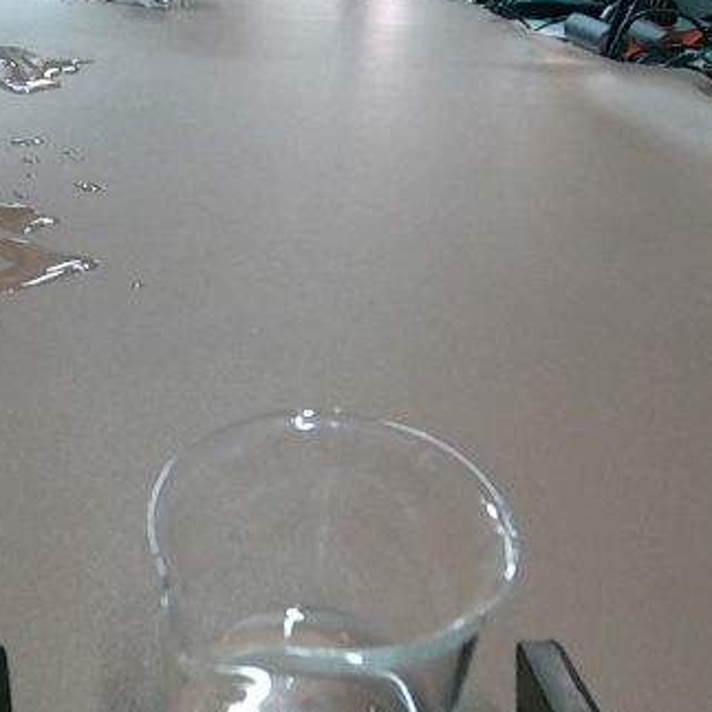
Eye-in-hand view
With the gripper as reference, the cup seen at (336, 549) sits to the right.
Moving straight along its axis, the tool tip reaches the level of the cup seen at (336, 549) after 0.04 meters.
